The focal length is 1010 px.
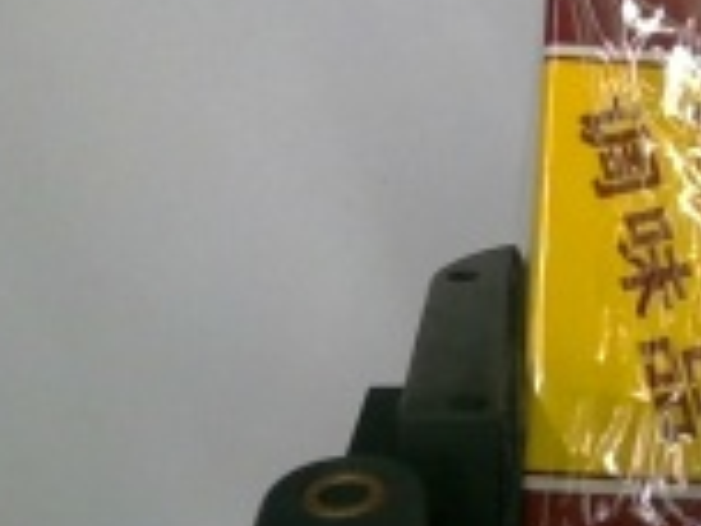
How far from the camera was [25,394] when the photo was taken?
304mm

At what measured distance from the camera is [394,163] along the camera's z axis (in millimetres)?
313

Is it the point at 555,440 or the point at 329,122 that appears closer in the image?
the point at 555,440

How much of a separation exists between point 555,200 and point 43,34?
271mm

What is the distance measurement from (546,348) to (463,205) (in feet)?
0.729

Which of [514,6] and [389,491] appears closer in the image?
[389,491]

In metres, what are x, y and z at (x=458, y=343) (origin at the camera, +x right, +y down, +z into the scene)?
(0.009, 0.007, 0.086)

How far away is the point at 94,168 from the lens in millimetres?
319

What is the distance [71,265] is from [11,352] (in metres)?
0.029

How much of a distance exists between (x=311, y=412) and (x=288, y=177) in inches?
2.82

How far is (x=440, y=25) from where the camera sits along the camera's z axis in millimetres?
322

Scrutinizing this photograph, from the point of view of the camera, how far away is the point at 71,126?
323mm

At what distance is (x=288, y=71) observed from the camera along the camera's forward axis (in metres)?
0.322

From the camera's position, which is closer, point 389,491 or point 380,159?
point 389,491

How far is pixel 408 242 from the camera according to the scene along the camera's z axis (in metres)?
0.307

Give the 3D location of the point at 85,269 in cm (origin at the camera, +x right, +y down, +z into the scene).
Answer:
(-7.5, 0.2, 31.2)

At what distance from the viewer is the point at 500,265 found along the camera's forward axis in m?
0.104

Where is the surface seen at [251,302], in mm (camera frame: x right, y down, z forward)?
(-27, 11, 306)

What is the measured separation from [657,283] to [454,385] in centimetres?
2.3

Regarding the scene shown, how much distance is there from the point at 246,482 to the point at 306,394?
2.9 cm

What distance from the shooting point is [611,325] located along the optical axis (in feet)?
0.287
